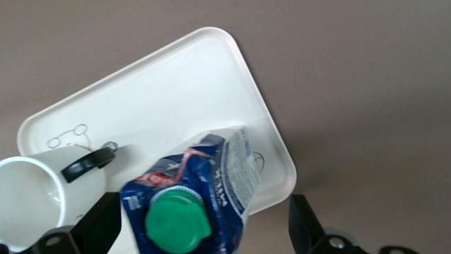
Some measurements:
### find the forward offset of the black handle @ (100, 158) from the fingertips along the gripper's pointing direction
(Unit: cm) Digits only.
14.6

### in gripper-cam coordinates, is the tray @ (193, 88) an up move or a down move?
up

### How far is the cup from the end of the gripper fingers, in cm? Digits only.
30.6

### Approach-axis distance from fingertips to the tray, please. (Unit: cm) Digits only.
19.1

### Left or right of the claw is the black handle @ (100, 158)?
left

